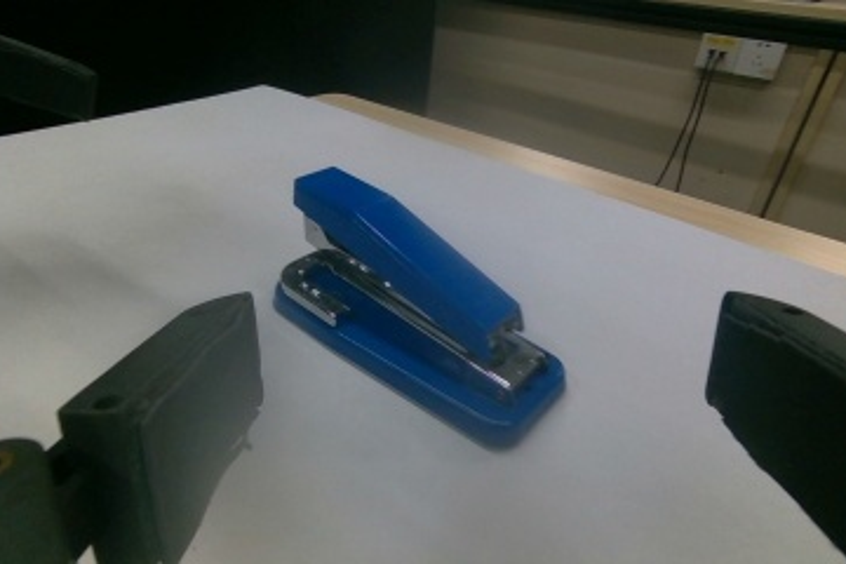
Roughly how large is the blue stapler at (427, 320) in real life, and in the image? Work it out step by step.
True size: about 12.8 cm
Opposite edges: (307, 234), (548, 406)
Apparent size = sqrt((548 - 307)^2 + (406 - 234)^2) = 296 px
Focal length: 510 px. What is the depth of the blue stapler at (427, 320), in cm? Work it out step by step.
Depth = focal length * true size / apparent size = 510 * 12.8 / 296 = 22.1 cm
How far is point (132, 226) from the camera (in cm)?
29.0
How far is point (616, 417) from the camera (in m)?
0.191
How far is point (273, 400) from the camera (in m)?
0.190
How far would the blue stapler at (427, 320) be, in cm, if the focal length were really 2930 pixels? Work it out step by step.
Depth = focal length * true size / apparent size = 2930 * 12.8 / 296 = 126.7 cm
